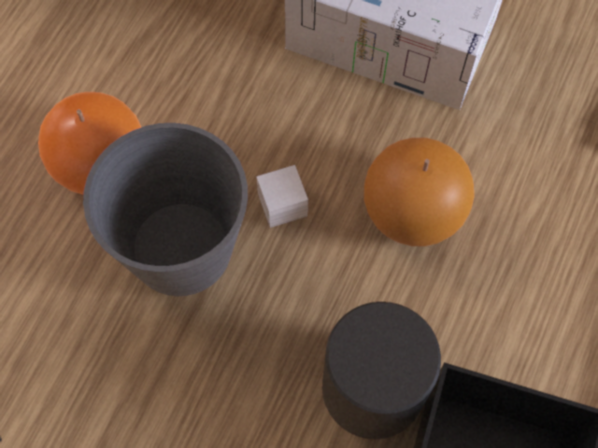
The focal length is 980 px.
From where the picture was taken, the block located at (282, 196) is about 57 centimetres away.
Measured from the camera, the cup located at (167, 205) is 59 centimetres away.
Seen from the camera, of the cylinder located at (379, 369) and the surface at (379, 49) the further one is the surface at (379, 49).
